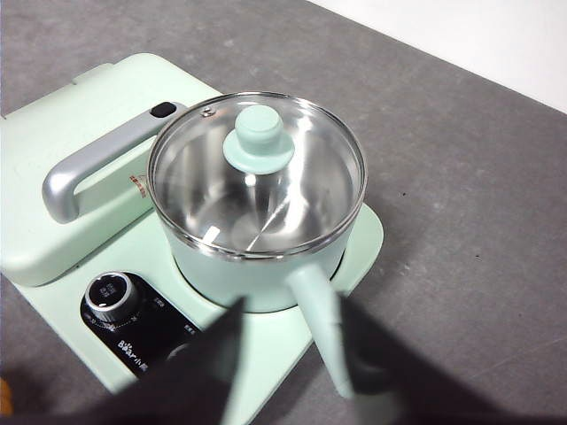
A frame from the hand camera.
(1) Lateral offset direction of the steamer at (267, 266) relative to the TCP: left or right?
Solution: left
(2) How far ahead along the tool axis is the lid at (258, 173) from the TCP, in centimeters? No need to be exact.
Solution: 15 cm
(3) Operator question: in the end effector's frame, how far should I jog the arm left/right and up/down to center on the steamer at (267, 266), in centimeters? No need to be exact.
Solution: 2 cm left, 5 cm down
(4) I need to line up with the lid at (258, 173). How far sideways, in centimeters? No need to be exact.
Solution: 2 cm left
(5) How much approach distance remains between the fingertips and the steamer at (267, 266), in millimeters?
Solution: 121 mm
